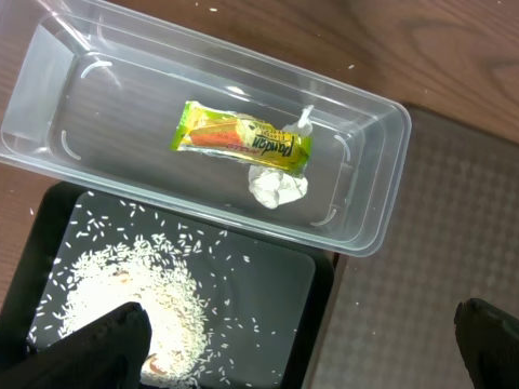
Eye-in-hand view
the crinkly green-and-yellow wrapper seen at 216,133 range from camera (mm)	337
end effector tip to the shallow black tray seen at 289,271 distance (mm)	284
hand lateral shift for the crinkly green-and-yellow wrapper seen at 216,133 (mm)	left: 79
